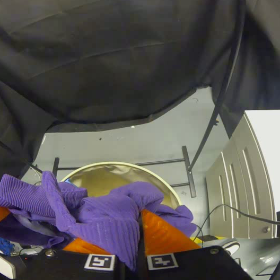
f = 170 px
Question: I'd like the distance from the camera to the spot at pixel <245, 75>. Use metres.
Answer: 0.90 m

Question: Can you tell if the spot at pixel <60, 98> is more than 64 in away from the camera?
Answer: no

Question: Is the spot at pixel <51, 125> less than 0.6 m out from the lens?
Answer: no

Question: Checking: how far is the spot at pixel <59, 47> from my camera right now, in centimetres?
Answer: 72 cm

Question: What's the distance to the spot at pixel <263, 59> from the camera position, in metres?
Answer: 0.65 m

